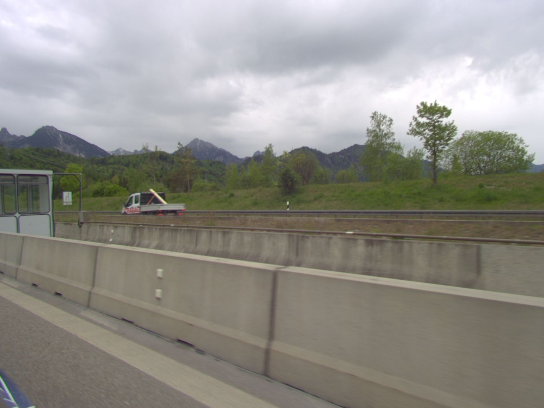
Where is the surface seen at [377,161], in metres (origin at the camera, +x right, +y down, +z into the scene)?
(11.41, -4.42, 37.85)

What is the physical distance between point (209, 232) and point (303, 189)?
26.8 meters

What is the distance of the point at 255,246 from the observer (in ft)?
27.7

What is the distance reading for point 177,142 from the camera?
5445cm

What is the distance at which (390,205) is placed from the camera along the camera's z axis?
26.4m

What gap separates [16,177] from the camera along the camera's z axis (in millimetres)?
12996

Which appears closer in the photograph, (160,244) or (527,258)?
(527,258)

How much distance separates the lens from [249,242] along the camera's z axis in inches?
335

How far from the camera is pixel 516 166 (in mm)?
32677

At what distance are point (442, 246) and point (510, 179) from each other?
82.9 ft

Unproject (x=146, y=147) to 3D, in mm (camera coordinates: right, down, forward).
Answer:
(-17499, -7620, 49430)

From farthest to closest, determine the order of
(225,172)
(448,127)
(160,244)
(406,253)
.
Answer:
(225,172) > (448,127) > (160,244) > (406,253)

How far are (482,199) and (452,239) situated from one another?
64.9 ft

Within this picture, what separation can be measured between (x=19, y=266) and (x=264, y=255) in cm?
513

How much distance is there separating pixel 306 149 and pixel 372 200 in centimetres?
1385

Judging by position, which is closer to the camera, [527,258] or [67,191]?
[527,258]

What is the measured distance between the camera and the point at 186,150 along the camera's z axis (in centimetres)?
5497

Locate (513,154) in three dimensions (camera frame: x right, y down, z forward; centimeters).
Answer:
(2291, -456, 3302)

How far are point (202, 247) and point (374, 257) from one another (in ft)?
16.3

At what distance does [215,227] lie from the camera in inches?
372

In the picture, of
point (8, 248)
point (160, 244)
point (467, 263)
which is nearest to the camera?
point (467, 263)

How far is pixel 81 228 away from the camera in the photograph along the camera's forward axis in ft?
48.4

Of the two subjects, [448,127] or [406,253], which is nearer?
[406,253]
